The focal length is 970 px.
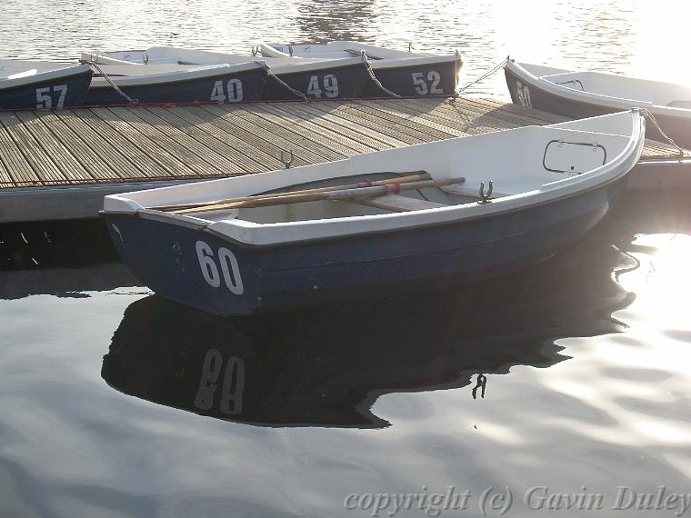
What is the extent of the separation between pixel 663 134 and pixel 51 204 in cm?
556

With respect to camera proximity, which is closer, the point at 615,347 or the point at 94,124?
the point at 615,347

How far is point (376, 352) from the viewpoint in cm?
566

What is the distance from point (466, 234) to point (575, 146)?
7.46 ft

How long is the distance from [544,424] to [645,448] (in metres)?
0.49

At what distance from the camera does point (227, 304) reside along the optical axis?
18.4 ft

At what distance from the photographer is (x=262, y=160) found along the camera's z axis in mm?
8505

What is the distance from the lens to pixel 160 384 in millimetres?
5222

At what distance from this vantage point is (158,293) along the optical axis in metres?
5.96

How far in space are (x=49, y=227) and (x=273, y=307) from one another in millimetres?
3097

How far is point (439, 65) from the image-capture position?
42.1 feet

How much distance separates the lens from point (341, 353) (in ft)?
18.5

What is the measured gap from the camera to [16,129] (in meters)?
9.35

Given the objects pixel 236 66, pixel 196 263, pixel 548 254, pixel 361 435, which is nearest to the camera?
pixel 361 435

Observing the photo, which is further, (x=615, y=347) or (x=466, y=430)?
(x=615, y=347)

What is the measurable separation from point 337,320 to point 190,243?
3.58 ft

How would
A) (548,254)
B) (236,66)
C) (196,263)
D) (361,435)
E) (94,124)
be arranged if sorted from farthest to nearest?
1. (236,66)
2. (94,124)
3. (548,254)
4. (196,263)
5. (361,435)

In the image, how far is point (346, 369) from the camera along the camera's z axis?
5424mm

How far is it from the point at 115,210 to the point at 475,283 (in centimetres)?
248

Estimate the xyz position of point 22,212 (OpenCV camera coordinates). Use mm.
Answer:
(-2359, -342, 7111)

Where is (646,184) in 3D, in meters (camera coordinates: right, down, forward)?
(2.72, -0.67, 8.79)

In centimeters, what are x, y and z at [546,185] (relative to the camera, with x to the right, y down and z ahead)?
(134, -49, 649)

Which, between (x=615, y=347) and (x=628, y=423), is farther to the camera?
(x=615, y=347)
